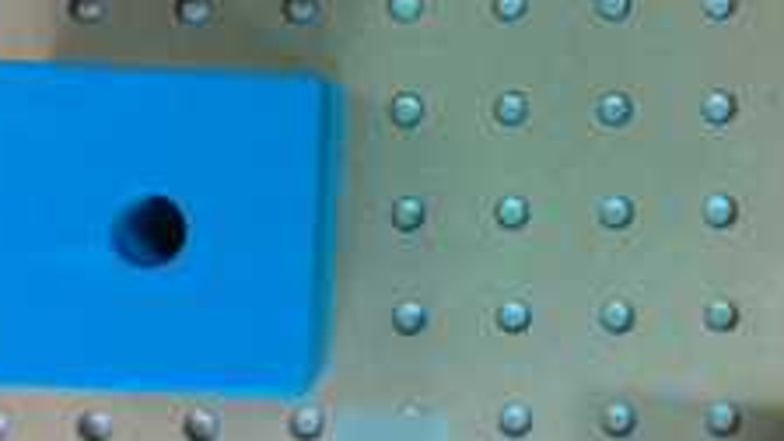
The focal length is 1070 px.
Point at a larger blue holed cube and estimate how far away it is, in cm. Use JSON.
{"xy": [152, 225], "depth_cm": 24.7}
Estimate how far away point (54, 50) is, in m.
0.260
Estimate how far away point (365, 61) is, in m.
0.260
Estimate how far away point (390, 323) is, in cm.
26.1
